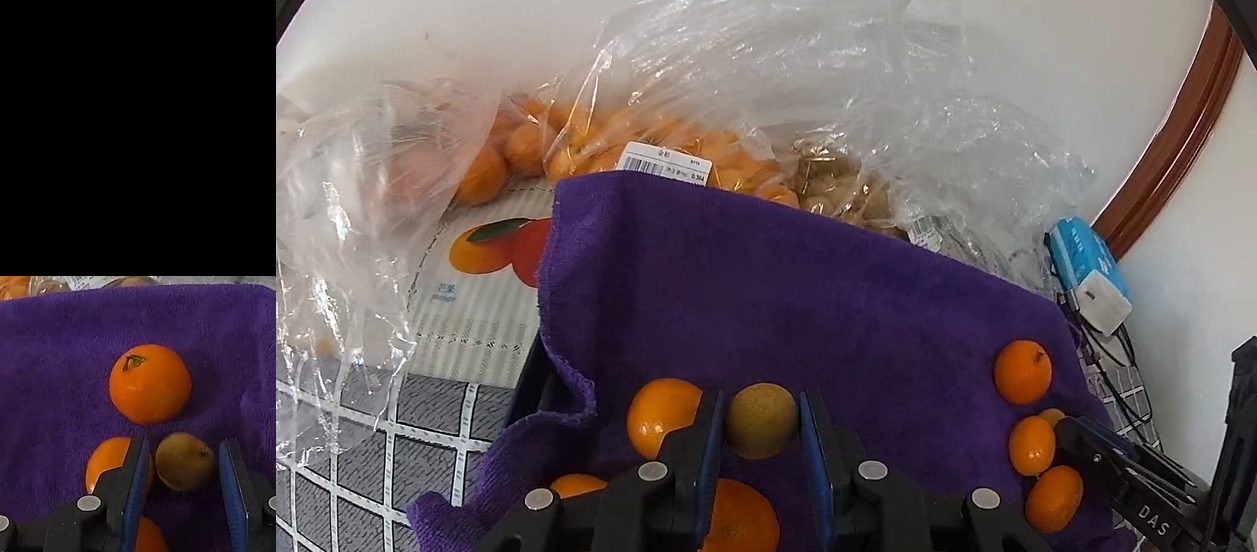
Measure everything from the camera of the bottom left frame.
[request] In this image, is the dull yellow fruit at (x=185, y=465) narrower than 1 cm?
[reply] no
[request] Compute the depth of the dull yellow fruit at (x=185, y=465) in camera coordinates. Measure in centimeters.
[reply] 12.5 cm
